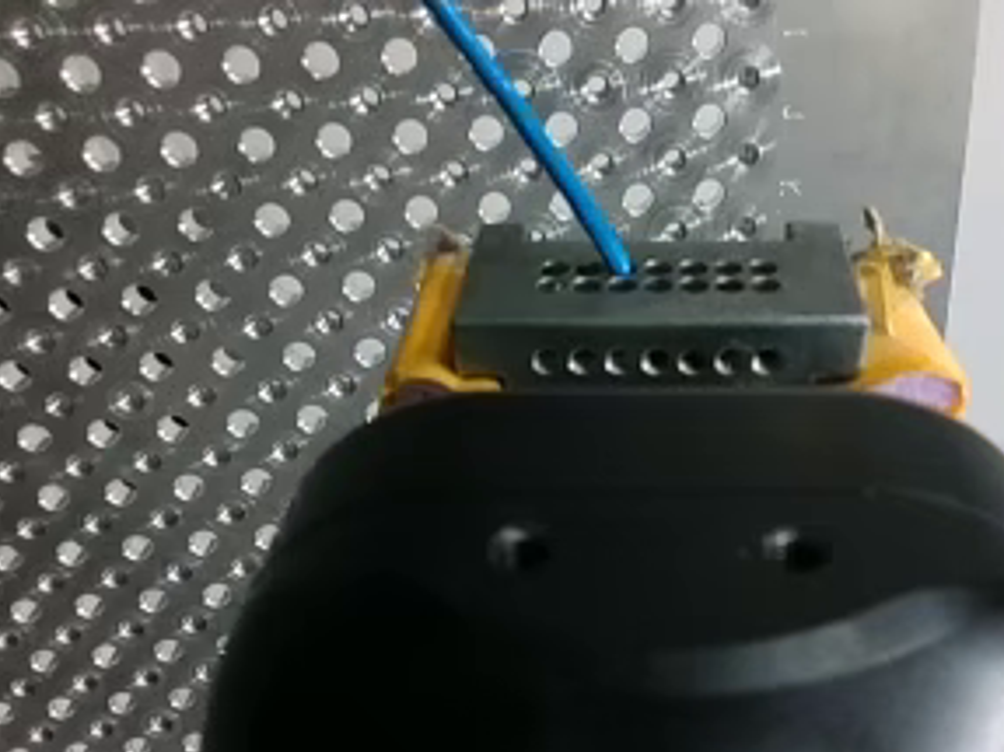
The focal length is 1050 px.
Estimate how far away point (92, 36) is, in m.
0.264
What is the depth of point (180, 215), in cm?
28.7
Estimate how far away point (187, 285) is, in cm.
29.6
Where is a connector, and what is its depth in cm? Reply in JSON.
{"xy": [652, 306], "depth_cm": 12.3}
